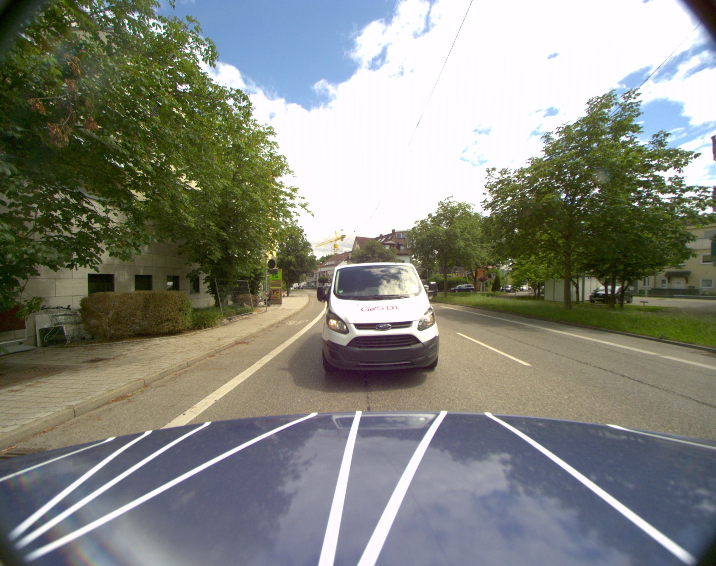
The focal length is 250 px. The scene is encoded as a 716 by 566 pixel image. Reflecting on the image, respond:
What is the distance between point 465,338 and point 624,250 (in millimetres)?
7557

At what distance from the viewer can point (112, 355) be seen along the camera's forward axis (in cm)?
640

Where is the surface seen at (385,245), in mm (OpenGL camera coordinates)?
(5199, 8057, -50391)

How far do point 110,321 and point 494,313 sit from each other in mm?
15707

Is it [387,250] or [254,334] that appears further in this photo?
[387,250]

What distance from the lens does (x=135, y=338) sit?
301 inches

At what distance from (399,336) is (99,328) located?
27.6 feet

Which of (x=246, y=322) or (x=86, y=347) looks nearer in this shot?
(x=86, y=347)

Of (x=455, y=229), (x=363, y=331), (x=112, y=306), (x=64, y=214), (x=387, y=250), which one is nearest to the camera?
(x=363, y=331)

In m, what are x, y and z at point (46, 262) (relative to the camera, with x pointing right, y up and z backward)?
(-5.37, 0.39, -4.32)

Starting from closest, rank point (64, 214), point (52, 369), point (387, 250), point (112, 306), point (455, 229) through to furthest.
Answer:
point (64, 214)
point (52, 369)
point (112, 306)
point (455, 229)
point (387, 250)

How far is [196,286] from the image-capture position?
13255 mm

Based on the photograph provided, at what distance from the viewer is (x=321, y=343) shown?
13.2ft

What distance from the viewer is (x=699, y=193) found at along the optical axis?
8550mm

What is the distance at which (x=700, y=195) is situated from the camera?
8.37m

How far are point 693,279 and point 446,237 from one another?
116ft

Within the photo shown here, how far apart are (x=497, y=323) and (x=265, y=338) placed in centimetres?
898

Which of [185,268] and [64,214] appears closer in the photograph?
[64,214]

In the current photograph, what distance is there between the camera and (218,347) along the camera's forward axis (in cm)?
723

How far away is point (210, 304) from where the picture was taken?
14.4 meters

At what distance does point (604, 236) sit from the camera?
9.73 metres

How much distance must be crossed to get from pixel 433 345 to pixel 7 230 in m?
7.01

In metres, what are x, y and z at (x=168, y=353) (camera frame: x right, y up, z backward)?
(-5.03, -1.80, -6.64)
